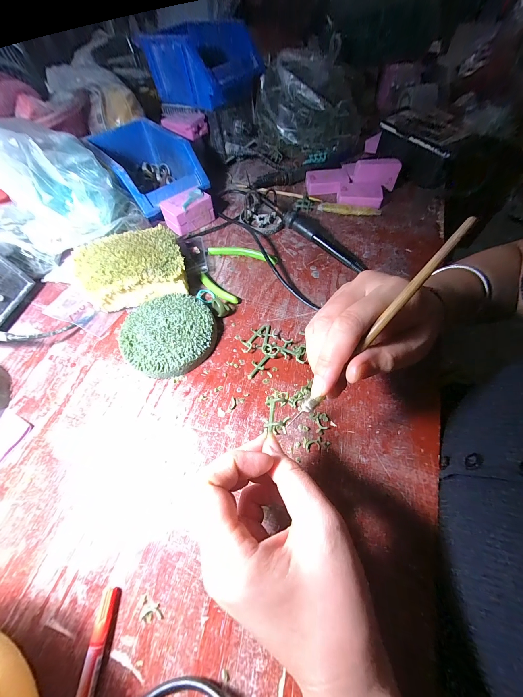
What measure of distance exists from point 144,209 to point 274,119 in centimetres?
29.1

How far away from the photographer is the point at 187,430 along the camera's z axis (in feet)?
0.798

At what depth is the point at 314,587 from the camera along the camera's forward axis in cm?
11.3

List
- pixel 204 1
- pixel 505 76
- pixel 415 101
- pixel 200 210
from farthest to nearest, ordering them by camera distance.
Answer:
pixel 505 76
pixel 415 101
pixel 204 1
pixel 200 210

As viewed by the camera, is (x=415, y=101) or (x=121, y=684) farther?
(x=415, y=101)

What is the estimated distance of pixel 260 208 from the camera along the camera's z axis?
411 mm

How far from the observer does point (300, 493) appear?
0.462ft

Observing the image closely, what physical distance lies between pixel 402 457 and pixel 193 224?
40.6cm

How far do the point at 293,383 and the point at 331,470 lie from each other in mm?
87

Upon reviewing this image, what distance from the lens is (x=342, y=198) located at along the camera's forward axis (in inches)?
15.95

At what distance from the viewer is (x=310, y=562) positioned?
4.64 inches

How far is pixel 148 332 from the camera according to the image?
0.273 meters

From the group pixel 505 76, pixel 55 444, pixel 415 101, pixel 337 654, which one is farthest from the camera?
pixel 505 76

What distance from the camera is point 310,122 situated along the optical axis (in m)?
0.451

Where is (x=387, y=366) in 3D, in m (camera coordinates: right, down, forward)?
(0.078, 0.011, 0.156)

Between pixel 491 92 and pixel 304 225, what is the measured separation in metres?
0.872

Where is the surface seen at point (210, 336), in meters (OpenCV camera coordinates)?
(-0.057, -0.013, 0.279)

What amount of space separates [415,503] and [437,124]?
0.582m

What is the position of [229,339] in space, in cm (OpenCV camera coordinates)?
(-3.8, -1.1, 29.4)

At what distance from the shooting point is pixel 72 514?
0.211m

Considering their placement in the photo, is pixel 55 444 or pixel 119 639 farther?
pixel 55 444

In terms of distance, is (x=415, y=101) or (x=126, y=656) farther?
(x=415, y=101)

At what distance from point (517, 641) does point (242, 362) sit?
0.890 ft
